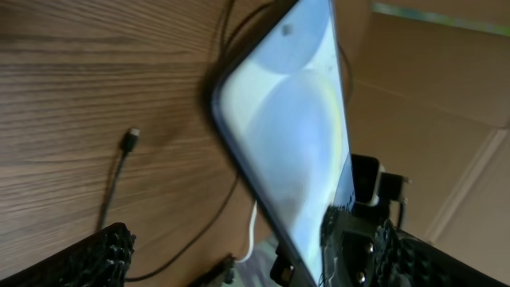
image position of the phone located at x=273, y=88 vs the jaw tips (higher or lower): higher
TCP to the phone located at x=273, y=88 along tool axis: 1.1 in
